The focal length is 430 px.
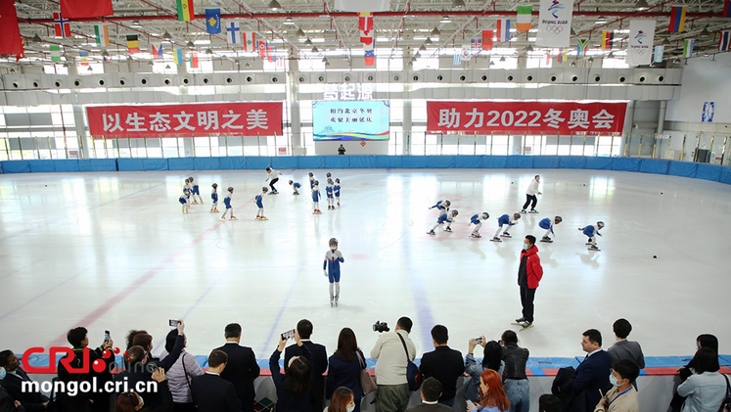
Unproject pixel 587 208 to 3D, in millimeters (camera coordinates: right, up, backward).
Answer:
(8165, -108, -15859)

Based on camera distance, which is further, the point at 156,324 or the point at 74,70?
the point at 74,70

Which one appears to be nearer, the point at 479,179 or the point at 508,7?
the point at 508,7

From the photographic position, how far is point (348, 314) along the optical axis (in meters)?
7.29

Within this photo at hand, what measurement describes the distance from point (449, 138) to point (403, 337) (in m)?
34.6

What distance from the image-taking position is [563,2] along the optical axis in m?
12.0

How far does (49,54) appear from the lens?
27.1m

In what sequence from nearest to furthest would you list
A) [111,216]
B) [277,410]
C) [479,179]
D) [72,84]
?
[277,410]
[111,216]
[479,179]
[72,84]

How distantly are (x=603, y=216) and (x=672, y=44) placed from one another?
18.1 metres

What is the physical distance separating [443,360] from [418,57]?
26674 millimetres

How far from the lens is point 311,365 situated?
3918mm

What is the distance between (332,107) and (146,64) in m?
14.3

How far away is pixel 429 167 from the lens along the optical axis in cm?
3005

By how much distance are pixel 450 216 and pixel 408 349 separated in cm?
875

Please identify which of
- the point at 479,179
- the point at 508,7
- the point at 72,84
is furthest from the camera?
the point at 72,84

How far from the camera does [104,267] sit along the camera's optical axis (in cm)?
988

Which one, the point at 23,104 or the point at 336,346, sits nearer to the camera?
the point at 336,346

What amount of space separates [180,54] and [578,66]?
26.4 meters

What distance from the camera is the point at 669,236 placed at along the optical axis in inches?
476

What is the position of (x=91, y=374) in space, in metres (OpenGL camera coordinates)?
(-2.35, -1.45, -3.71)

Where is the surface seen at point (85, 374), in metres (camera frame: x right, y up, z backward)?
(-2.39, -1.44, -3.69)

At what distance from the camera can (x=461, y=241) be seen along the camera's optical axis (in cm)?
1196

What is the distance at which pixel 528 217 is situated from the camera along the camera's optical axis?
14.8m
